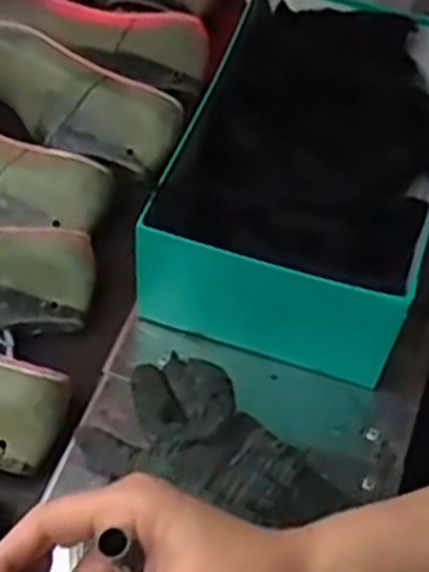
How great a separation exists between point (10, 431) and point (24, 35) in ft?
1.254

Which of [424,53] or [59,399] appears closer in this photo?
[59,399]

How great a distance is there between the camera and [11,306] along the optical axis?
0.666 metres

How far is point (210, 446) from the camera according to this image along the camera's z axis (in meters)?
0.582

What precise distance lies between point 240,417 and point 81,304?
170 millimetres

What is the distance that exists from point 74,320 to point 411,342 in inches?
10.31

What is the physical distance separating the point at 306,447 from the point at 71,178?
0.975 feet

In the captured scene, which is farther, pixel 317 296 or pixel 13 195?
pixel 13 195

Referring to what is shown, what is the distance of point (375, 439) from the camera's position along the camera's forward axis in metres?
0.626

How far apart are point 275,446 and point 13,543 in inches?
10.37

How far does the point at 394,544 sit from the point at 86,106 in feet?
1.800

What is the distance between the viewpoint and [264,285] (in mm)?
593

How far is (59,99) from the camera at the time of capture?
797 mm

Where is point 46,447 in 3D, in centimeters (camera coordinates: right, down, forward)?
(-11.8, 11.3, 60.2)

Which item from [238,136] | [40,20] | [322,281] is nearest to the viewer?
[322,281]

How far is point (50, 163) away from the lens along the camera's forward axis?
739mm

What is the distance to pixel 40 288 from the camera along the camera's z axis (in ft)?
2.201

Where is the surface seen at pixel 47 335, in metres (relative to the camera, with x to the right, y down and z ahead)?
(-0.131, 0.039, 0.681)

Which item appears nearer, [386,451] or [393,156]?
[386,451]

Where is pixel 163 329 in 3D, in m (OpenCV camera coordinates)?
(-0.039, 0.034, 0.670)

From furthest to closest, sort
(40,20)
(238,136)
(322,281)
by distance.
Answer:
1. (40,20)
2. (238,136)
3. (322,281)

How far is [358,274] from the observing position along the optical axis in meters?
0.594

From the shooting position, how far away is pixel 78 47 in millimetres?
829
